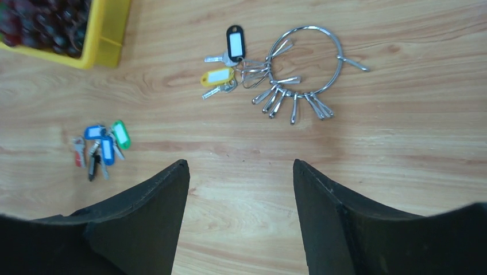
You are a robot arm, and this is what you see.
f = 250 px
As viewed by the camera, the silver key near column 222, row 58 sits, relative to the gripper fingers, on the left.
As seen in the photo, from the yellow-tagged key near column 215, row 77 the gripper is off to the right.
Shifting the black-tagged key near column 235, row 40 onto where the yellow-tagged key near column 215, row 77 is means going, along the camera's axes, 26mm left, 45mm down and 11mm forward.
